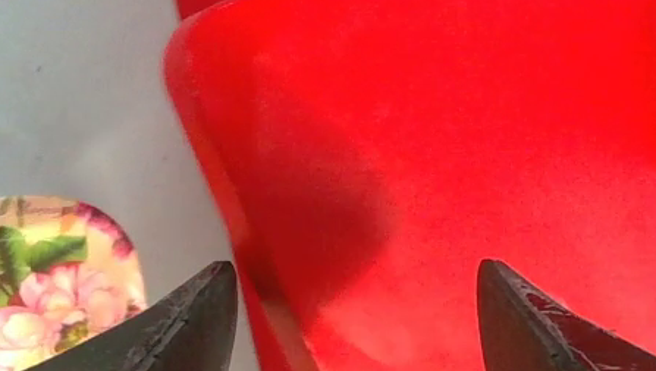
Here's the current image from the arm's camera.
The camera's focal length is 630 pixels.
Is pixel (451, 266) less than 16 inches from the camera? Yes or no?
Yes.
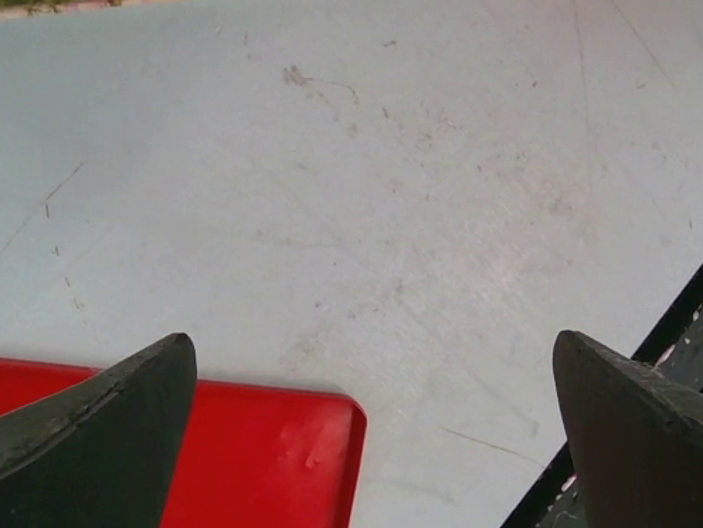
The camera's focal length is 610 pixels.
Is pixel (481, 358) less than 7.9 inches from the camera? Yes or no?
No.
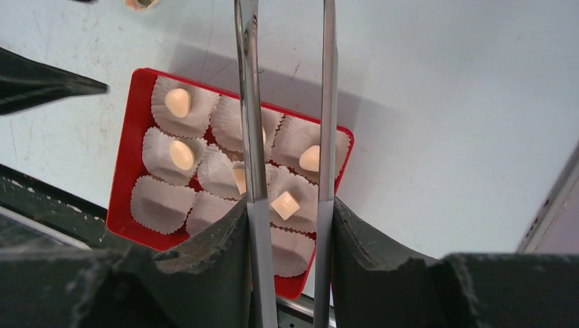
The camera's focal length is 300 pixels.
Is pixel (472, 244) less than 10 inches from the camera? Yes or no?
No.
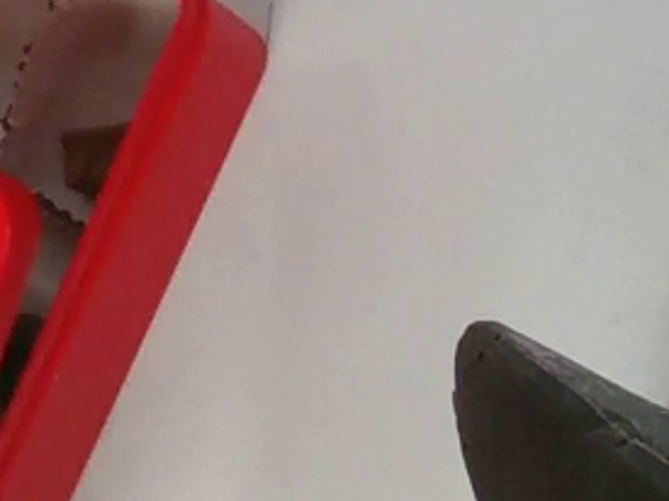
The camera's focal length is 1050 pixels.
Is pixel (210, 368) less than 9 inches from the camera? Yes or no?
No.
